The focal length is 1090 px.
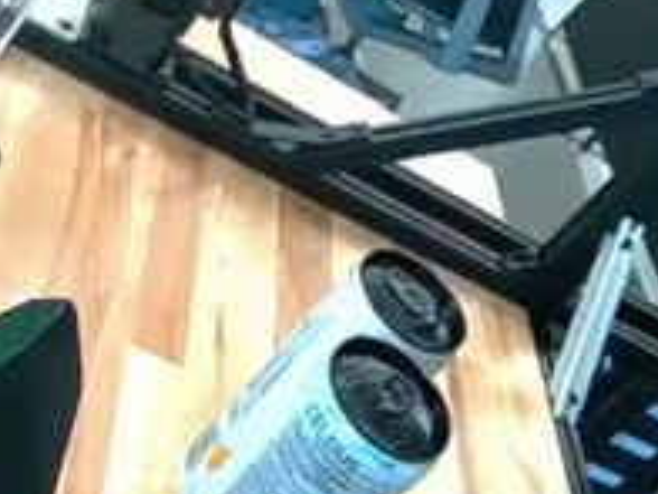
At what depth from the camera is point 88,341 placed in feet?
1.83

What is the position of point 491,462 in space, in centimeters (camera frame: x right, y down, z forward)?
(10.2, 13.3, 68.6)

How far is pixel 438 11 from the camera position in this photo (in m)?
2.11

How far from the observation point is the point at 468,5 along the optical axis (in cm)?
209.8

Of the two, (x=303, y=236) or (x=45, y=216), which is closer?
(x=45, y=216)

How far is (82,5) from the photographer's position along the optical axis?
0.72 metres

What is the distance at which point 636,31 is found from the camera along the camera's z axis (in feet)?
11.10

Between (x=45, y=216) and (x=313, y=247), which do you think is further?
(x=313, y=247)

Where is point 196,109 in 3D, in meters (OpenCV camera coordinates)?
(-0.087, -0.092, 0.724)

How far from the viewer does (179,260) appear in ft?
2.10

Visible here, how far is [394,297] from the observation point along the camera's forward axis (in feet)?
1.48

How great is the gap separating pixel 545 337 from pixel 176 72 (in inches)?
13.37

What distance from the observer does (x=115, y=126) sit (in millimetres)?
691

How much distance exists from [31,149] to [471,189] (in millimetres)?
397

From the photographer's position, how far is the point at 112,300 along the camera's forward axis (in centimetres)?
58.5

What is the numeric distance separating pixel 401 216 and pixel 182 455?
30.3cm

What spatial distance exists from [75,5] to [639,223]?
1.413 feet

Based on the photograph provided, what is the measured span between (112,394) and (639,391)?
50.8 cm

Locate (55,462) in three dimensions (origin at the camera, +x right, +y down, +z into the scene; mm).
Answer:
(-25, 20, 104)

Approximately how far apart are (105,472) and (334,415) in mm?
166
